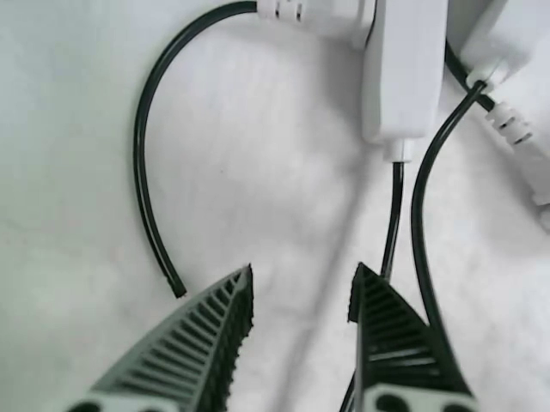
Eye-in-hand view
Estimate how far from the lens point (132, 131) is. Use millimeters. Answer: 156
Along the viewing direction, how far away is point (267, 254)? Use millimeters. Answer: 154
Camera-to-point (199, 17) range? Use millimeters. Answer: 149
Distance between point (455, 151) and point (267, 254) please
Use millimeters. Answer: 82
What's the camera's distance to point (455, 151)? Use millimeters. Answer: 148
Depth estimate for point (38, 136), please. Use millimeters. Answer: 156
Could you estimate how far point (237, 63) is from the camera? Use millimeters. Answer: 150
